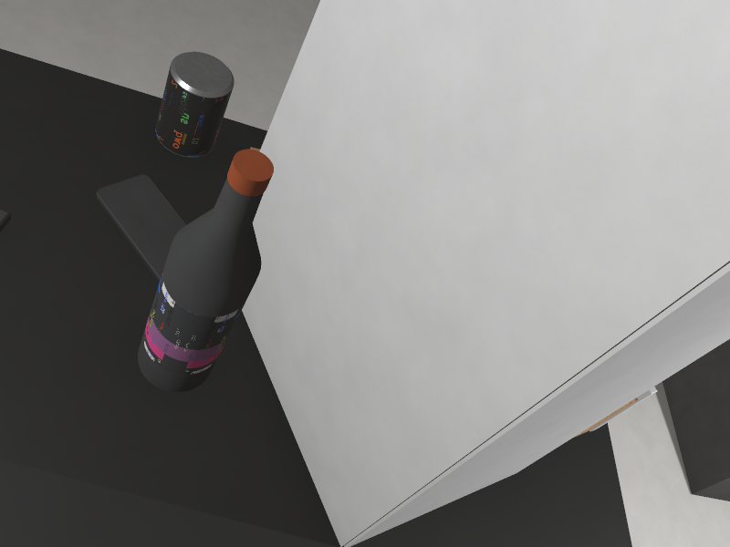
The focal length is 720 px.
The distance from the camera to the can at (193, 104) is 82.0 cm.
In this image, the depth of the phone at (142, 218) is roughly 80.7 cm.
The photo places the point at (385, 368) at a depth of 57.6 cm.
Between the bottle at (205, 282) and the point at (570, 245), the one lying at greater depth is the bottle at (205, 282).
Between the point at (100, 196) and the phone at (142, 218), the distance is 5.1 cm.
